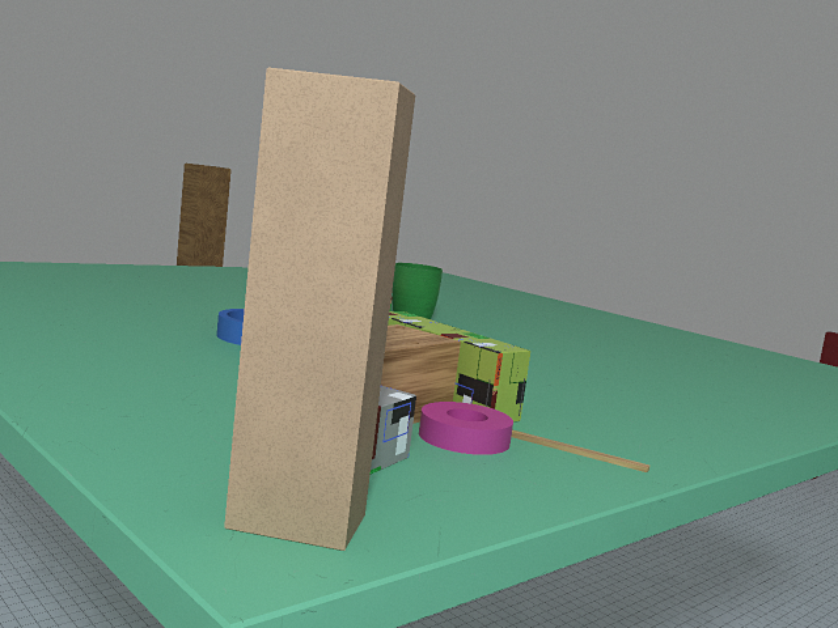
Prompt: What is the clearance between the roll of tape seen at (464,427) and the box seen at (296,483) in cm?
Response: Approx. 14.6cm.

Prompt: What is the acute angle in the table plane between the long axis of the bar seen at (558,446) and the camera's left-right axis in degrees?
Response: Approx. 27 degrees.

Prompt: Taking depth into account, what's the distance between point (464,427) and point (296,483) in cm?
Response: Approx. 20.4cm.

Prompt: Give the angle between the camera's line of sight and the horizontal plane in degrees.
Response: Approx. 9 degrees.

